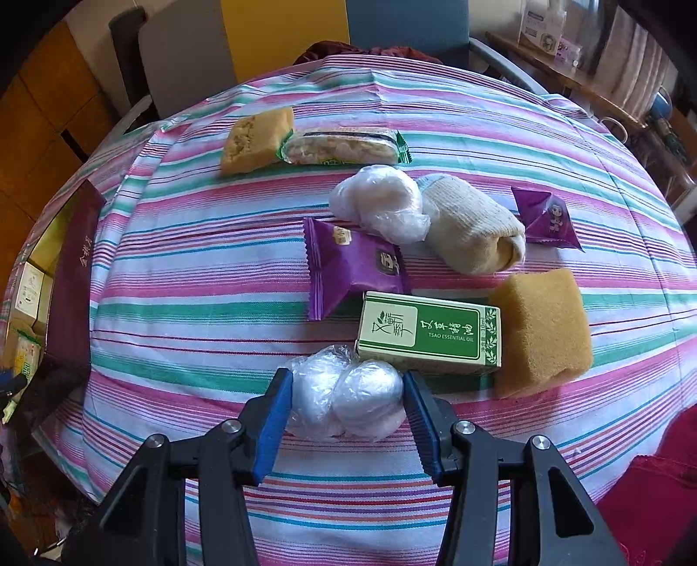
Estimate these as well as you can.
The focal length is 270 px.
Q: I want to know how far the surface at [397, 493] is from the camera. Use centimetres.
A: That's 11.6 centimetres.
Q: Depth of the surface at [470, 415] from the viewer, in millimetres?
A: It's about 130 millimetres away.
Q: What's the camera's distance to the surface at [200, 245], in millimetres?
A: Roughly 189 millimetres.
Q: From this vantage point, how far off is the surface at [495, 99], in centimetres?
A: The surface at [495, 99] sits about 25.8 centimetres away.
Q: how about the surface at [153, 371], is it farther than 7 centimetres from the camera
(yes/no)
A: Yes
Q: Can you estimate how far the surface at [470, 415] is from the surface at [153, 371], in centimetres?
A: About 20.8 centimetres, straight-line.
